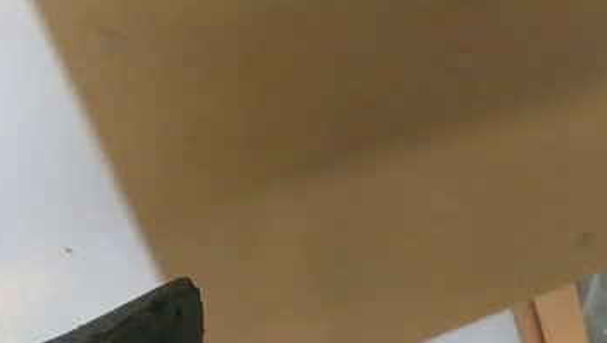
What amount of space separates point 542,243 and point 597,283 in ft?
0.157

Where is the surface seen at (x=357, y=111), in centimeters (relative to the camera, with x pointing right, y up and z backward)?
(1.5, 1.5, -19.4)

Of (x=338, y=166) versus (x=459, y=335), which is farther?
(x=459, y=335)

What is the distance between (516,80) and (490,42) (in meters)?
0.013

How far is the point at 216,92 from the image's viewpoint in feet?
0.621

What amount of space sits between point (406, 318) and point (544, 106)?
2.84 inches

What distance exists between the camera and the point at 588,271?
21.8 cm

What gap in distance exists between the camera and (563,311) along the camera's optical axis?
225 mm

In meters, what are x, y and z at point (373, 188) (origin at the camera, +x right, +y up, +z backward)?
(0.019, -0.005, -0.199)

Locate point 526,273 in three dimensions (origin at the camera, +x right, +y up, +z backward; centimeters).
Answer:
(6.7, -3.0, -21.4)

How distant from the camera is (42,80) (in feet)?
0.687

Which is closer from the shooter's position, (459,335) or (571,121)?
(571,121)

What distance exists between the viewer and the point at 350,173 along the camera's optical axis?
0.648 feet

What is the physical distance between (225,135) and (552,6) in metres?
0.092

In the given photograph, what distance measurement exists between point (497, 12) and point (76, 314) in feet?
0.490

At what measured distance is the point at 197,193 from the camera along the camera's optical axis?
193 mm

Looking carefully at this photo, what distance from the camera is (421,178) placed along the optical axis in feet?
0.657

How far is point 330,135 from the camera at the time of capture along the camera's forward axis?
195 millimetres

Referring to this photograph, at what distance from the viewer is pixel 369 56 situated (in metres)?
0.191

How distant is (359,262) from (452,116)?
0.155 feet
